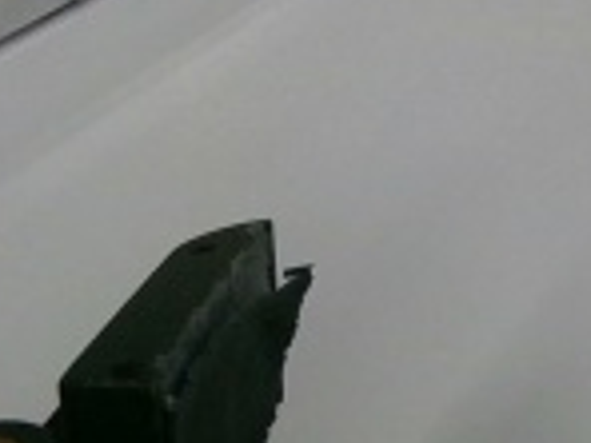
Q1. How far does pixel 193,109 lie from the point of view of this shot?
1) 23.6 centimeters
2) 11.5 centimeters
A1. 1

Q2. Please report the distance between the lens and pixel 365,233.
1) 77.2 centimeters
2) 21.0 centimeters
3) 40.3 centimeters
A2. 2

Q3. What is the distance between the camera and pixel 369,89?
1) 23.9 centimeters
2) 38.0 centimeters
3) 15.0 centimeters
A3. 1

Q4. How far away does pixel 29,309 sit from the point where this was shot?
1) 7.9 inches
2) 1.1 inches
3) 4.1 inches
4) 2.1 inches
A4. 1

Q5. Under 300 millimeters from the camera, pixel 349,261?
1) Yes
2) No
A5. 1

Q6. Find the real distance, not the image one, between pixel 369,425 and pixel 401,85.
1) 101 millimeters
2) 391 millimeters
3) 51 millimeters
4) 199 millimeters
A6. 1

